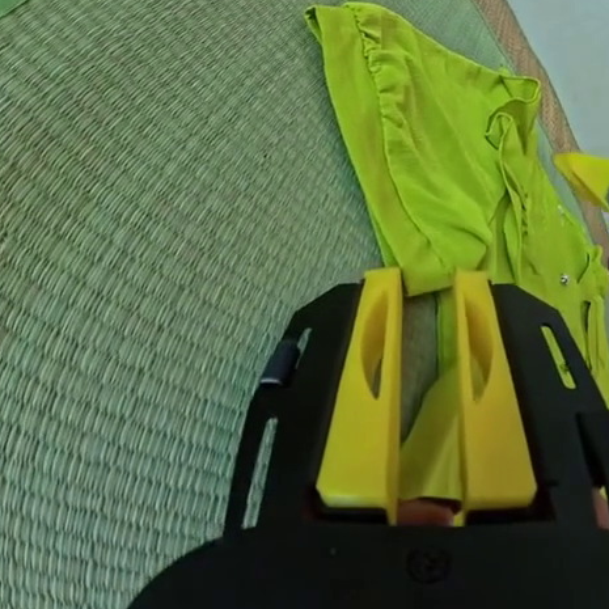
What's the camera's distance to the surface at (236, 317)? Around 5.3 inches
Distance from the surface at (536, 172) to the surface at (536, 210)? Around 3.0 inches
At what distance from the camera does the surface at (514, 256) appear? Around 10.9 inches
